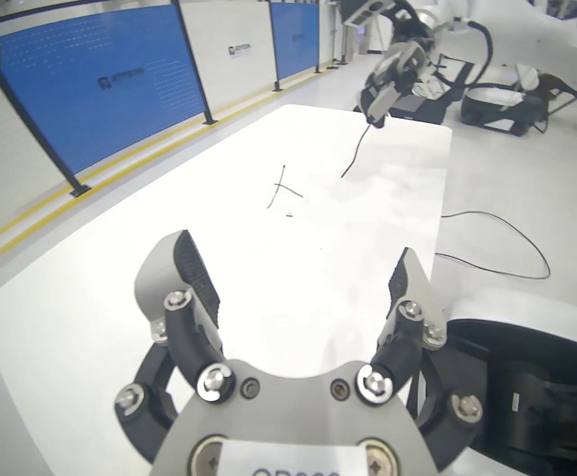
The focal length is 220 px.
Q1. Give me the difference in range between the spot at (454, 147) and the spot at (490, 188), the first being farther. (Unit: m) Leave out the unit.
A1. 0.37

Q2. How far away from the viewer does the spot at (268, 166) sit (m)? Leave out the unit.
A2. 0.52

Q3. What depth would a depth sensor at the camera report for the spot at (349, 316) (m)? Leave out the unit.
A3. 0.27

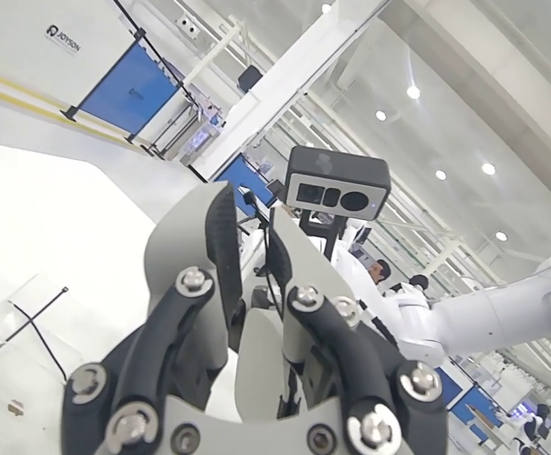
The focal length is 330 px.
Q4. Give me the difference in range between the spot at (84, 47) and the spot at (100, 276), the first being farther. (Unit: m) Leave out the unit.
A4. 2.08

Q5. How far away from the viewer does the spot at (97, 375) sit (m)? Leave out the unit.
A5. 0.07

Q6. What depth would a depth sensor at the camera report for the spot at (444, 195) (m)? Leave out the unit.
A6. 5.73

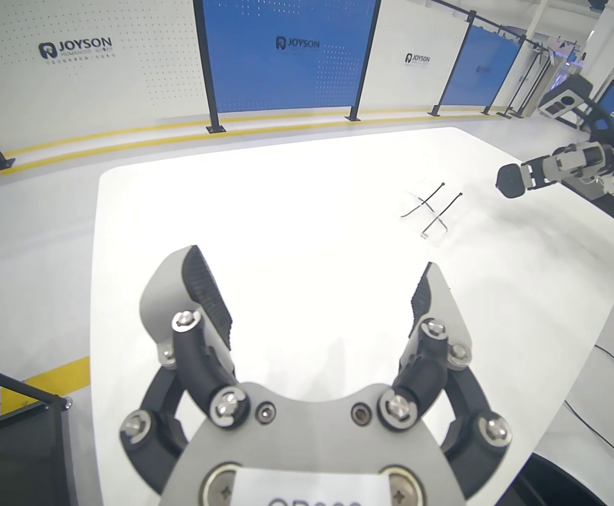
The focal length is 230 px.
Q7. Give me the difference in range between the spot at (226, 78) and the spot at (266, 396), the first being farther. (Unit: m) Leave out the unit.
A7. 1.61

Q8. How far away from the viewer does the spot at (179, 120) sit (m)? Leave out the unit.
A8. 1.75

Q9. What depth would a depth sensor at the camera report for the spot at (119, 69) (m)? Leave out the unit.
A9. 1.34

